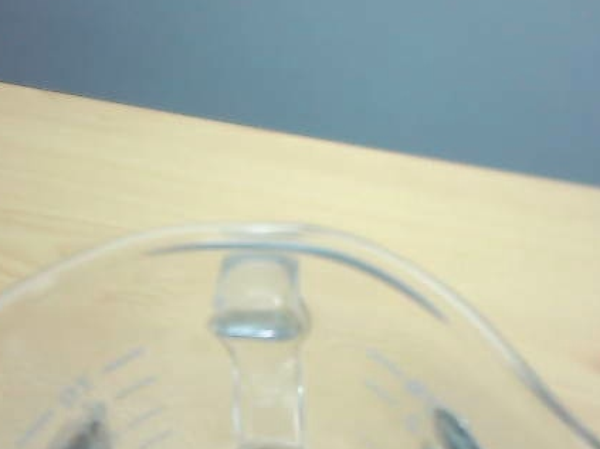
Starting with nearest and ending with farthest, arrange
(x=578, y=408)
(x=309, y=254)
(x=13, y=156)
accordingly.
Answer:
(x=578, y=408) < (x=309, y=254) < (x=13, y=156)

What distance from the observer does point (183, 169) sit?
48.1 centimetres

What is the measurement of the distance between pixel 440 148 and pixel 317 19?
0.460 feet

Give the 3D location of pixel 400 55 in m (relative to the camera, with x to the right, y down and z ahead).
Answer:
(0.075, -0.126, 0.471)

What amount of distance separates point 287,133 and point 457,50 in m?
0.156

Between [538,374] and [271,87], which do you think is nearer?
[538,374]

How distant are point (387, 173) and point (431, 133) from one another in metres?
0.049

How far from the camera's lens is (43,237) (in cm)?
40.4

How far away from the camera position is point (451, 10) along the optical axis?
44.3 centimetres

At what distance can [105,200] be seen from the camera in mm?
442

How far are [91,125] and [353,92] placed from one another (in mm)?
214

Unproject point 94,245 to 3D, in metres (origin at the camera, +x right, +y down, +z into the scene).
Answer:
(-0.124, 0.012, 0.400)

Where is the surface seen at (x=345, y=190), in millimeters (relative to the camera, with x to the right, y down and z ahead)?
(33, -25, 470)

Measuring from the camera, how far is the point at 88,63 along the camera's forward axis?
1.791ft

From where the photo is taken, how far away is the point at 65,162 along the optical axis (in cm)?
47.9

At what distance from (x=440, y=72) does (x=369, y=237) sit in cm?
14.3

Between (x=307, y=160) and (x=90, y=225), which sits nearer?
(x=90, y=225)

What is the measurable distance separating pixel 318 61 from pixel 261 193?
4.56 inches

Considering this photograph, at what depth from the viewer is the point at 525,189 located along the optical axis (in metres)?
0.488

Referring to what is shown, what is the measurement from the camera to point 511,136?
48.6 cm

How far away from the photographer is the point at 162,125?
53.5cm

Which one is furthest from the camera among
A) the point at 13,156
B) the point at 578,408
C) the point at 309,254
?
the point at 13,156
